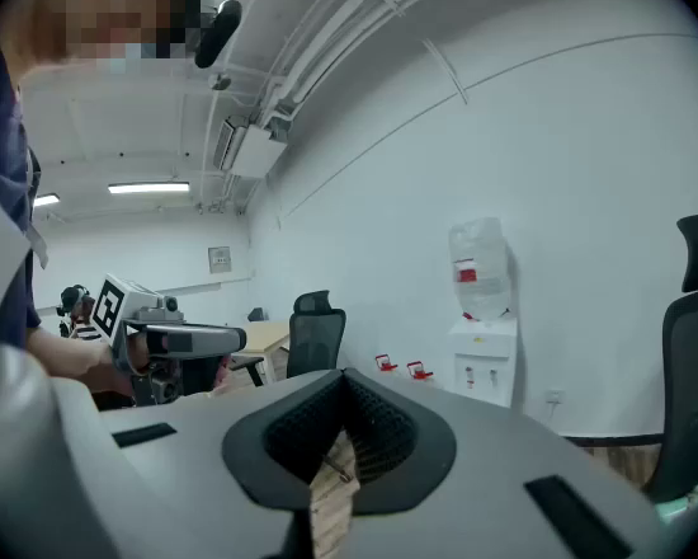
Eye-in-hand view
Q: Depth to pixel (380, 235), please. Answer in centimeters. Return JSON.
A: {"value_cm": 140}
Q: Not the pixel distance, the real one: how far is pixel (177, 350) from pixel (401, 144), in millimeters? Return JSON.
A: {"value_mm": 1540}
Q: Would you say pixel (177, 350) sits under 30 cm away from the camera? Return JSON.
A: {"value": true}
